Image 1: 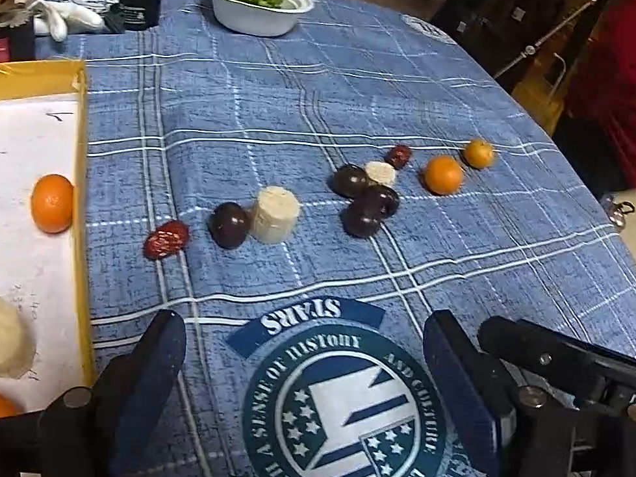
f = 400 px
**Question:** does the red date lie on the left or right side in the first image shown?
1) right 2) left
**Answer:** 2

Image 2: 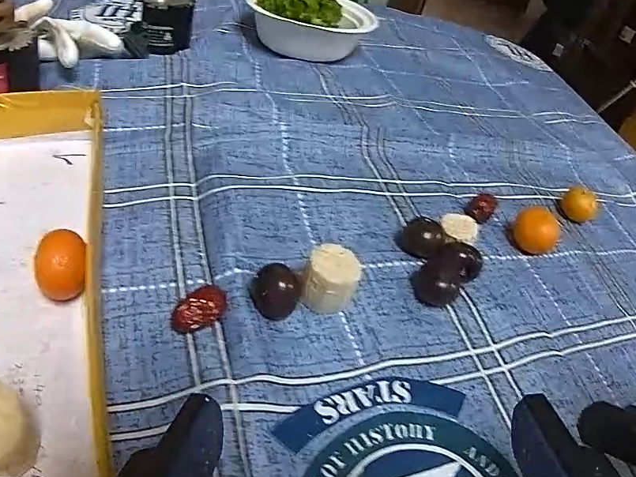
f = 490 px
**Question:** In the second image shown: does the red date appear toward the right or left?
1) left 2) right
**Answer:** 1

